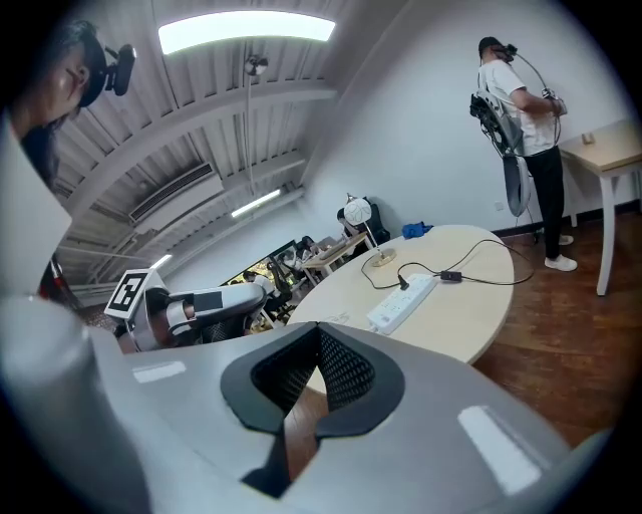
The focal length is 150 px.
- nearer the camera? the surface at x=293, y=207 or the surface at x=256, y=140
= surface at x=256, y=140
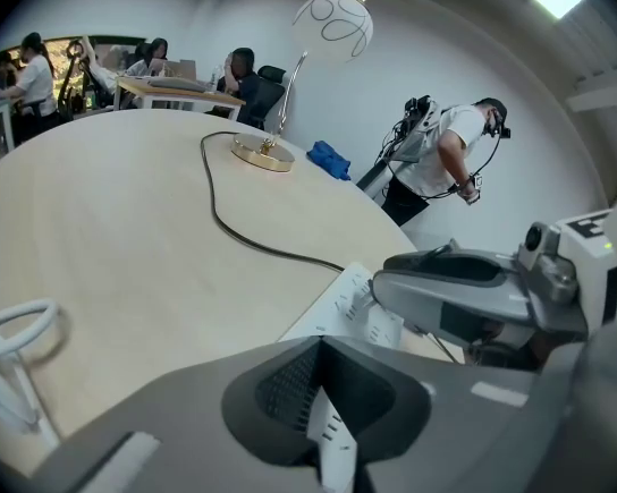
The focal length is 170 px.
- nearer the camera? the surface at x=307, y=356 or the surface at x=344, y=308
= surface at x=307, y=356
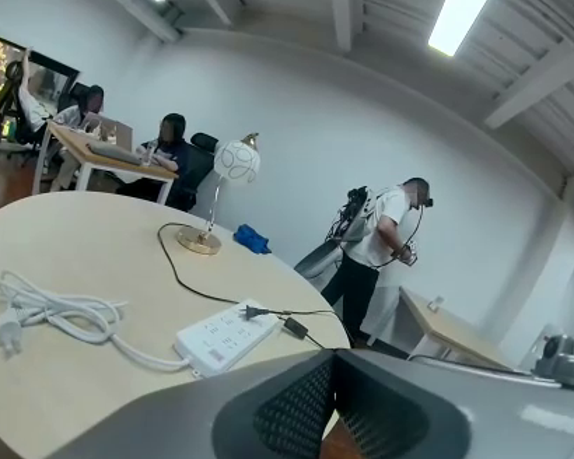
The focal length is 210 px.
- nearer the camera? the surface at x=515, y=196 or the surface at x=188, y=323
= surface at x=188, y=323
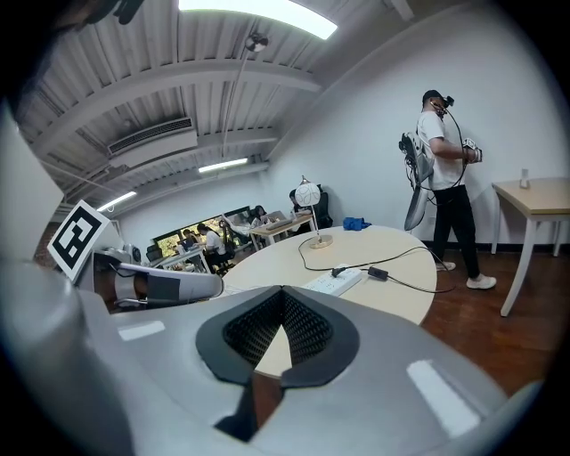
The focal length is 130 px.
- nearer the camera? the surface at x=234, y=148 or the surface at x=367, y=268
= surface at x=367, y=268
